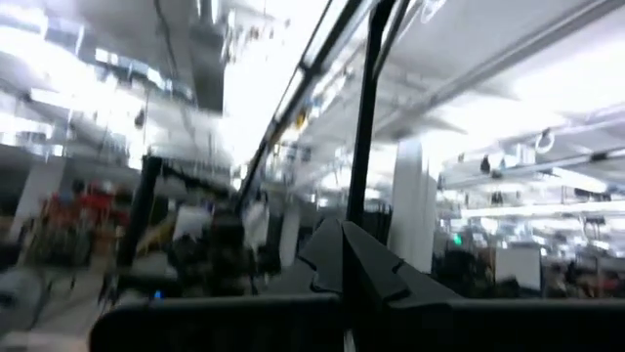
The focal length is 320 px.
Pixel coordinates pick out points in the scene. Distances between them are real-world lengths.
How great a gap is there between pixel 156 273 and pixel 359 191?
27.24 inches

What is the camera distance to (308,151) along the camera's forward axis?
15.368ft

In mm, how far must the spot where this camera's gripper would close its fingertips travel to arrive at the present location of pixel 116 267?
1123

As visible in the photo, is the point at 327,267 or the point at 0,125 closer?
the point at 327,267

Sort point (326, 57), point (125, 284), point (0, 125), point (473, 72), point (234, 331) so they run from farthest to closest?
1. point (0, 125)
2. point (473, 72)
3. point (326, 57)
4. point (125, 284)
5. point (234, 331)

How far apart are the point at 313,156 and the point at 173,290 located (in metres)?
3.787

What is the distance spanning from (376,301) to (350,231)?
0.100 feet

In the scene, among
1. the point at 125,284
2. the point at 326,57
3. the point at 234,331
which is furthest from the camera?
the point at 326,57

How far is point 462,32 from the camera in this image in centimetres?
253.4

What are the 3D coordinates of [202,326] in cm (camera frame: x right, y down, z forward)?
(-1.3, 1.6, 3.5)

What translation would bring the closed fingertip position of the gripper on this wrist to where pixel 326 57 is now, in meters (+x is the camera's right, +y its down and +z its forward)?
(0.065, -0.821, 1.973)

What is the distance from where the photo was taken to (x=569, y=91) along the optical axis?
301.4 cm

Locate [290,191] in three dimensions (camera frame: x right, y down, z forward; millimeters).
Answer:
(-362, 180, 4640)

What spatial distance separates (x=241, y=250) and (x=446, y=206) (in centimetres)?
506.7

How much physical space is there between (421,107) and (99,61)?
3.553 metres

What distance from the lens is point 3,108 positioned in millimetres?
3842

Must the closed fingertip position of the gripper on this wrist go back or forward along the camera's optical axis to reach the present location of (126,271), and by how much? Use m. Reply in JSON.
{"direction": "forward", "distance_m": 0.870}

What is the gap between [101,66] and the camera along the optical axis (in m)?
3.429

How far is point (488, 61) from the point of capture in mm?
2722

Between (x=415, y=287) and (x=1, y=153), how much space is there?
546.6 cm

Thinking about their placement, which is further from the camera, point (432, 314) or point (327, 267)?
point (327, 267)

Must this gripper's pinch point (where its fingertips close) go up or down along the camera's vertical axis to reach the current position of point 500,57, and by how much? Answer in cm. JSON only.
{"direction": "up", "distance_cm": 104.0}

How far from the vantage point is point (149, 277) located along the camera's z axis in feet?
3.176

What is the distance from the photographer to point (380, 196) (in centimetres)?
476.7

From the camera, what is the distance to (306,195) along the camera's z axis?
183.00 inches

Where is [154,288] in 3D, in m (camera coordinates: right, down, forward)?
(-0.498, 0.341, 0.975)
